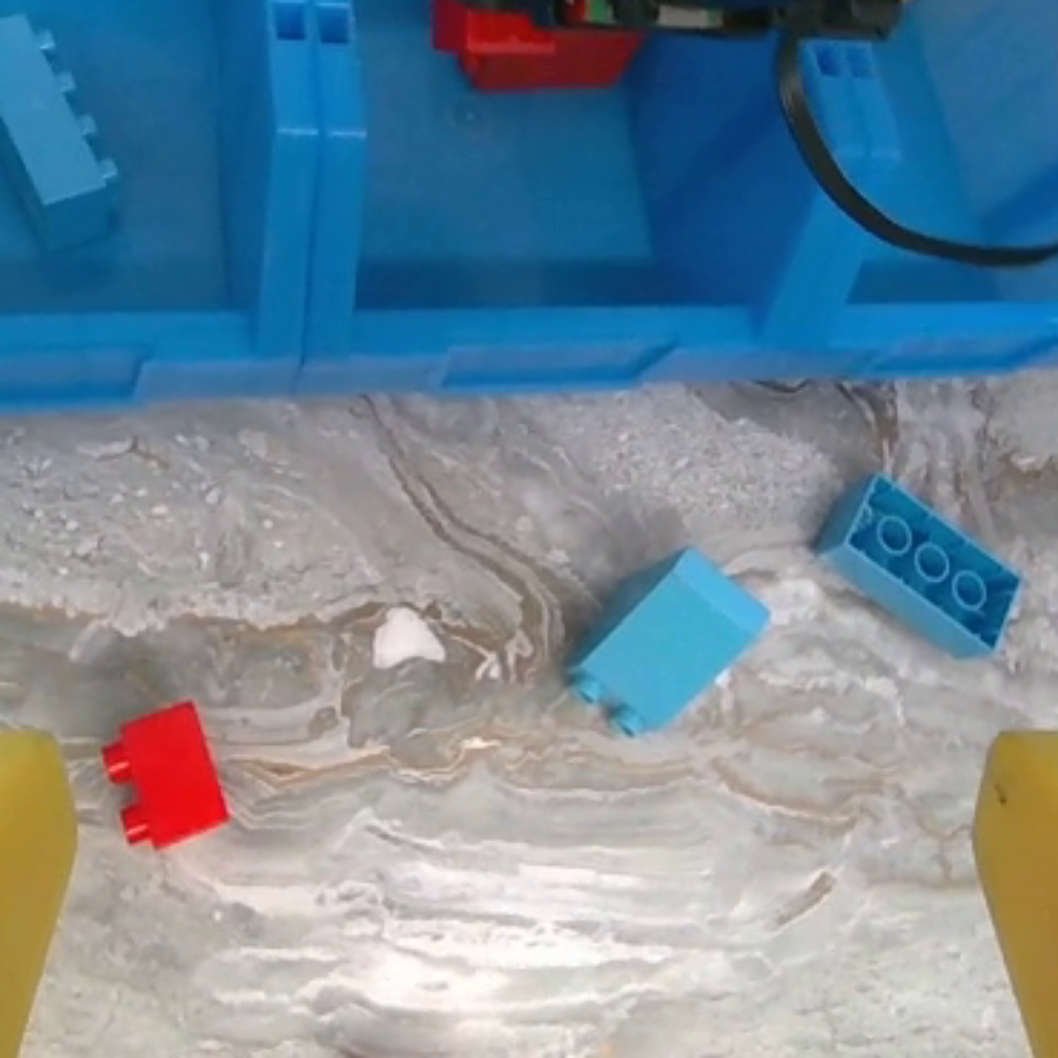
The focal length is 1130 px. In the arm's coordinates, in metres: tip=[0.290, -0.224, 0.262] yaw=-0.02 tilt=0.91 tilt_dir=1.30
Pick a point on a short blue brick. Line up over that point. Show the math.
Short blue brick: pixel (884, 540)
Where the gripper would land: (242, 853)
Gap right in the picture ≈ 0.204 m
Gap up in the picture ≈ 0.101 m
Picture right, in the arm's axes = (cos(yaw), sin(yaw)) = (cos(-0.02), sin(-0.02)) = (1.000, -0.020)
Picture up, in the arm's axes = (-sin(yaw), cos(yaw)) = (0.020, 1.000)
Move = gap right × picture right + gap up × picture up = 0.204 × (1.000, -0.020) + 0.101 × (0.020, 1.000) = (0.206, 0.097) m
Goal = tip + move = (0.290, -0.224) + (0.206, 0.097) = (0.496, -0.127) m
Length of the move = √(0.206² + 0.097²) = 0.228 m
Lined up before the move (within 0.02 m)? 0.228 ≥ 0.02, so no
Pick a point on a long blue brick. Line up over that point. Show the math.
Long blue brick: pixel (64, 176)
Where the gripper would land: (242, 853)
Gap right in the picture ≈ -0.073 m
Gap up in the picture ≈ 0.178 m
Picture right, in the arm's axes = (cos(yaw), sin(yaw)) = (cos(-0.02), sin(-0.02)) = (1.000, -0.020)
Picture up, in the arm's axes = (-sin(yaw), cos(yaw)) = (0.020, 1.000)
Move = gap right × picture right + gap up × picture up = -0.073 × (1.000, -0.020) + 0.178 × (0.020, 1.000) = (-0.069, 0.179) m
Goal = tip + move = (0.290, -0.224) + (-0.069, 0.179) = (0.221, -0.045) m
Length of the move = √((-0.069)² + 0.179²) = 0.192 m
Lined up before the move (within 0.02 m)? 0.192 ≥ 0.02, so no
